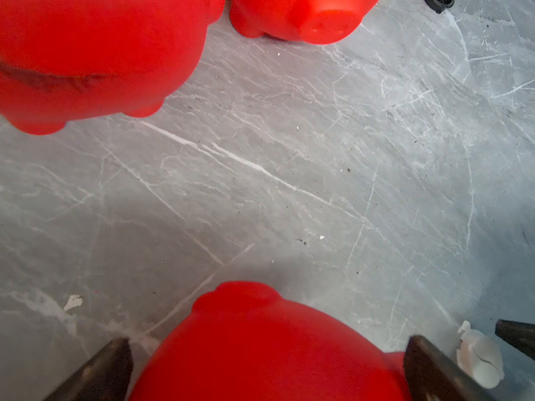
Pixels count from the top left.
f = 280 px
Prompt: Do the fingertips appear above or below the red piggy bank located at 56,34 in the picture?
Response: below

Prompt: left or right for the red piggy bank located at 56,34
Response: left

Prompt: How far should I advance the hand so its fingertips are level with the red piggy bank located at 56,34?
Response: 1.1 in

